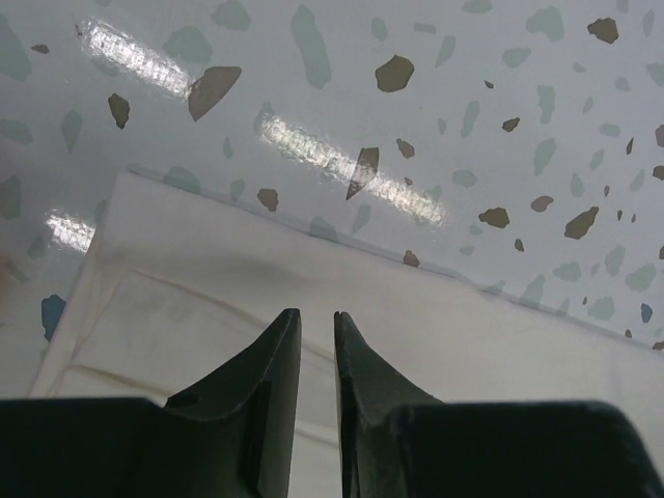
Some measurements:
<question>Would you say the white cloth at pixel [467, 344] is left or right of the gripper?</question>
<answer>right</answer>
<question>Along the approach direction, how far is the white cloth at pixel [467, 344] past the fingertips? (in millimeters) Just the number.</question>
<answer>33</answer>
